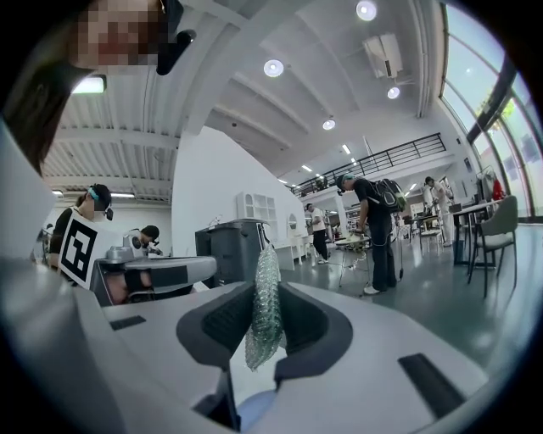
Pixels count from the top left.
* **distance camera to the surface at 214,147 (m):** 2.45
* **the surface at 261,139 distance to camera (m):** 5.46
* **the surface at 223,205 distance from lens (m):** 2.41
* **the surface at 257,108 depth (m):** 4.03
* **spatial distance the surface at 308,114 to the surface at 221,204 (m):** 5.39
